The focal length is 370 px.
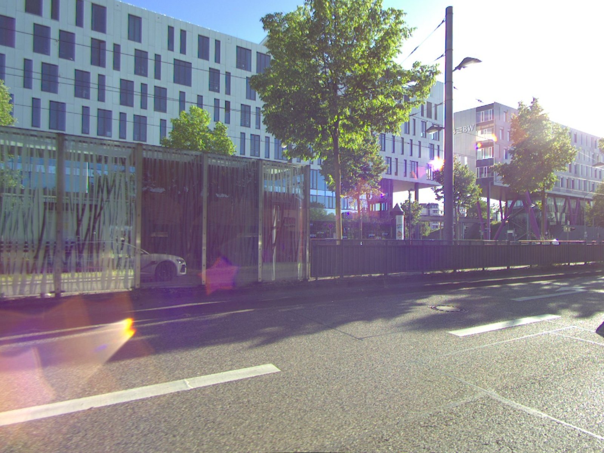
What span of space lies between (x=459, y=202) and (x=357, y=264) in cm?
2347

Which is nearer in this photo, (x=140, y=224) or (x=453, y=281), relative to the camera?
(x=140, y=224)

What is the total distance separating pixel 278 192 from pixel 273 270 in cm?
172

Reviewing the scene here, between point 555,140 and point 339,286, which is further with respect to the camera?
point 555,140

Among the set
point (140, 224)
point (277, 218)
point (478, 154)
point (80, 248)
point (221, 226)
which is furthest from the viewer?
point (478, 154)

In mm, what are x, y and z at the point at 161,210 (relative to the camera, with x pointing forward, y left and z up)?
(7145, 2668, 292)

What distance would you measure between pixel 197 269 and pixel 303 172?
316 centimetres

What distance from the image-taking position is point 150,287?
7039mm

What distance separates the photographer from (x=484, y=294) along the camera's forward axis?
8.99 meters

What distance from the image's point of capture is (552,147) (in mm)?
14253

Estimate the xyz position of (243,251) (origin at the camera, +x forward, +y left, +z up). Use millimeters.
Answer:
(8026, 1268, -509)

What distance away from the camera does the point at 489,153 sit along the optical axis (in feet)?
245

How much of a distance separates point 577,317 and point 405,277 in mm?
4015

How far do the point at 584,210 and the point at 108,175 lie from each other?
308ft

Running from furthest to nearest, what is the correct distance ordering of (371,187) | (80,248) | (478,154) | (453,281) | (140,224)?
(478,154), (371,187), (453,281), (140,224), (80,248)

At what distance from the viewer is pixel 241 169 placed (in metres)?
7.98

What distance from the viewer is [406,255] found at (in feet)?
33.8

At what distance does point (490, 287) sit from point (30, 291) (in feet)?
34.3

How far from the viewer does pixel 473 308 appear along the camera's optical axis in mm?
7357

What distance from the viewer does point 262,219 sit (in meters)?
8.28

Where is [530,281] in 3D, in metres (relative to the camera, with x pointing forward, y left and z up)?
(11.60, -7.25, -1.68)

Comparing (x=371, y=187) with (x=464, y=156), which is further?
(x=464, y=156)

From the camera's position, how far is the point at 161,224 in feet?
23.6
